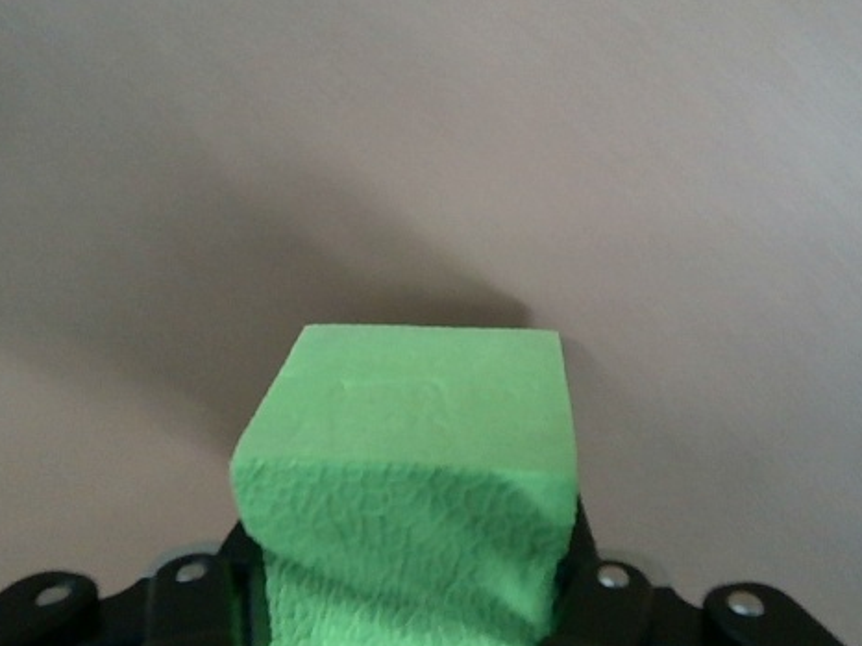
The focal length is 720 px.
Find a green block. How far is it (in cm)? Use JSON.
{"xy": [406, 459], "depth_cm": 12.1}
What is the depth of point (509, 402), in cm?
13.8
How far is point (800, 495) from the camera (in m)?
0.188
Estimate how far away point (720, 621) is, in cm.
10.4
